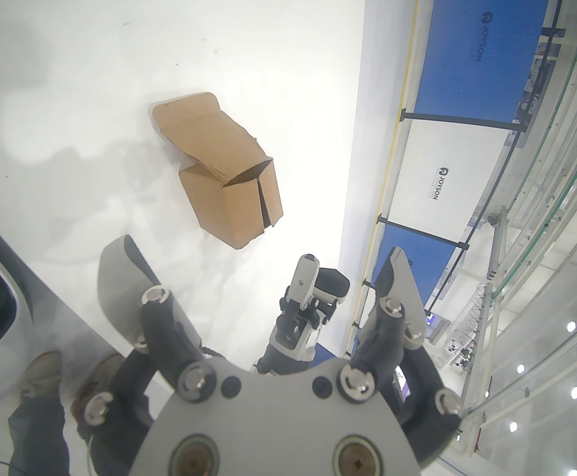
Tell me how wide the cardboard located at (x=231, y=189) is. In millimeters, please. Best guess: 100 mm.
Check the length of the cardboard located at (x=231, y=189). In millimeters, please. Around 165 mm long.
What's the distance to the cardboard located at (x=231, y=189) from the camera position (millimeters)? It's about 211 mm away.
